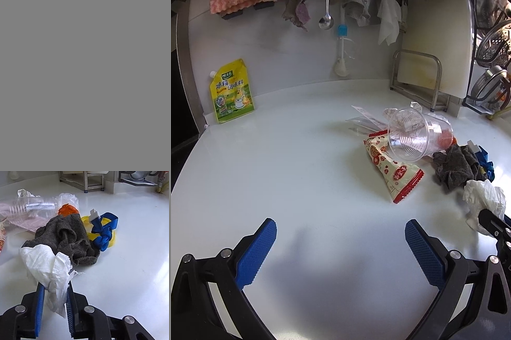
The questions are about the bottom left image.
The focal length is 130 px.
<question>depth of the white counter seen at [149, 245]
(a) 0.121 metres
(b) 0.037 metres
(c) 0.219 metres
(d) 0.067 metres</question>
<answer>c</answer>
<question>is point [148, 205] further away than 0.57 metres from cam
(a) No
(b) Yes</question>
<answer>a</answer>
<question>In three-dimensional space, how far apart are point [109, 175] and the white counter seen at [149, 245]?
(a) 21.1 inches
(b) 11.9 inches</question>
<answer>b</answer>
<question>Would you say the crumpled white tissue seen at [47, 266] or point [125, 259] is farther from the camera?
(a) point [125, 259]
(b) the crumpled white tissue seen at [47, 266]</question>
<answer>a</answer>
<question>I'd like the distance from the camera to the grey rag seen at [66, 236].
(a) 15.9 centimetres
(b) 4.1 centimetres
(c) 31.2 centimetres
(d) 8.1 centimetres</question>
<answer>a</answer>
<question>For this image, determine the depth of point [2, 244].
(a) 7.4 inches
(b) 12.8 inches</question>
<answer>a</answer>
